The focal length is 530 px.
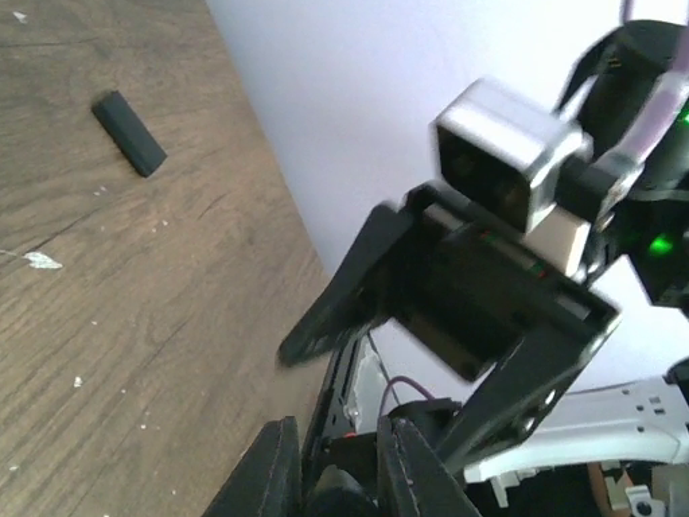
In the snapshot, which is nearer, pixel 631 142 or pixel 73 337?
pixel 631 142

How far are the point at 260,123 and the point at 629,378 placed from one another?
670mm

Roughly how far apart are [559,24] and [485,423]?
1.921 ft

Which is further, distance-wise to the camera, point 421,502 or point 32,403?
point 32,403

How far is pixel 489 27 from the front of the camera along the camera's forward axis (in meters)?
0.63

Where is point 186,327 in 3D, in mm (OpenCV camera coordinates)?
(-123, 54, 406)

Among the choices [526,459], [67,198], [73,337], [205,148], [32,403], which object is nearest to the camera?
[32,403]

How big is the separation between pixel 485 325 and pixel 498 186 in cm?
7.2

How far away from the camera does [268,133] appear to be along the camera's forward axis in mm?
712

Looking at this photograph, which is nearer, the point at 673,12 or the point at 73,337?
the point at 73,337

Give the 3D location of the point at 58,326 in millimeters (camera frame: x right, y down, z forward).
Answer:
(-162, 38, 293)

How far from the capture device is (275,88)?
0.69 meters

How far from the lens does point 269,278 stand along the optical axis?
1.864 feet

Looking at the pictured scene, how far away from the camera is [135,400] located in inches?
13.12

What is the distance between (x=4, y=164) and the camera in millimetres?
290

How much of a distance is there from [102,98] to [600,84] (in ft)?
1.09

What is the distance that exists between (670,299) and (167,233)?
1.126 feet

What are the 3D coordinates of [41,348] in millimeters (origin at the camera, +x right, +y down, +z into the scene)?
(-164, 48, 279)

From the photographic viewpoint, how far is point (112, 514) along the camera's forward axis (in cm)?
29.1

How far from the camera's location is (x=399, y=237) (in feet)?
0.72

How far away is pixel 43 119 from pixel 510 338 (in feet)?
1.00

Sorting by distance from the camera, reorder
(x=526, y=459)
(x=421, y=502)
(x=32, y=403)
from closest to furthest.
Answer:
(x=421, y=502), (x=32, y=403), (x=526, y=459)

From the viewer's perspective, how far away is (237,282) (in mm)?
499
